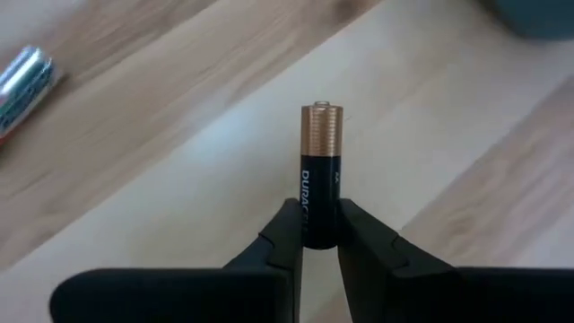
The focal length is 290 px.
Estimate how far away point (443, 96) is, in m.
0.132
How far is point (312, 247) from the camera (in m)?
0.095
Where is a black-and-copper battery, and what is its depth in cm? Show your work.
Position in the image: (321, 115)
Edge pixels: (318, 249), (322, 101)
Size in the image = √((322 − 318)² + (249 − 101)²) = 148 px
True size ≈ 4.8 cm
Distance from the camera = focal length × true size ÷ size in the image = 290 × 4.8 ÷ 148 = 9.4 cm
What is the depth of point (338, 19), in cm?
13.0
